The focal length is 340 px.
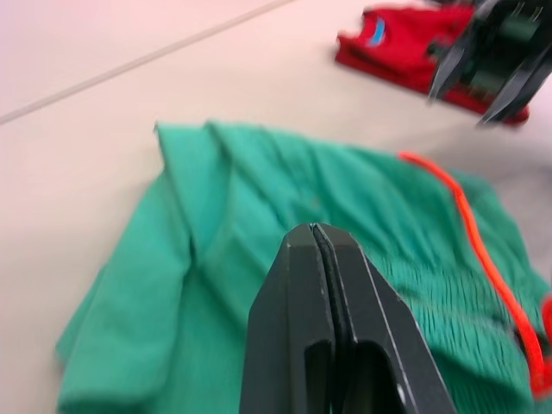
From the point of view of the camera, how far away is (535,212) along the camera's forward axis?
27.2 centimetres

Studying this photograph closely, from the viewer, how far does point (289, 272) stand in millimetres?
68

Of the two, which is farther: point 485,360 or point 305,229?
point 485,360

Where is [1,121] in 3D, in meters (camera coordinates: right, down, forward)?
(-0.207, -0.064, 0.252)

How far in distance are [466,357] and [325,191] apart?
11.1 centimetres

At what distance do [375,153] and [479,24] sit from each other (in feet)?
0.32

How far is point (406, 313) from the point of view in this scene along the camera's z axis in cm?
6.3

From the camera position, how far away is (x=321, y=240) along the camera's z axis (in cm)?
7.8

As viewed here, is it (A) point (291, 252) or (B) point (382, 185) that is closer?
(A) point (291, 252)

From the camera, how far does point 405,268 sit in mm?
193

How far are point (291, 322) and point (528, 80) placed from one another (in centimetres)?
23.3

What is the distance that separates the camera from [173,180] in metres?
0.19

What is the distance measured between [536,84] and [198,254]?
0.23 metres

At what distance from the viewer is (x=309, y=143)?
220mm

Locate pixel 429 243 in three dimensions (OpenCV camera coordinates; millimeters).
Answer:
(94, 23, 205)

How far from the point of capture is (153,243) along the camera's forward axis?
16.4 cm

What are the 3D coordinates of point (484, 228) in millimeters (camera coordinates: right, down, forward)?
(136, 14, 218)

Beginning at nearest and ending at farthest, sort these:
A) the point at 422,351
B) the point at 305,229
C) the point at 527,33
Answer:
the point at 422,351
the point at 305,229
the point at 527,33

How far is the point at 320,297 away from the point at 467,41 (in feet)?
0.71

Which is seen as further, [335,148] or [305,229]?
[335,148]

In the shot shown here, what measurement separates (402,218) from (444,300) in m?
0.05

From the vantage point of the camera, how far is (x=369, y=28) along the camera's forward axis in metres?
0.43

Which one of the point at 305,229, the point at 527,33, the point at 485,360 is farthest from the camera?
the point at 527,33
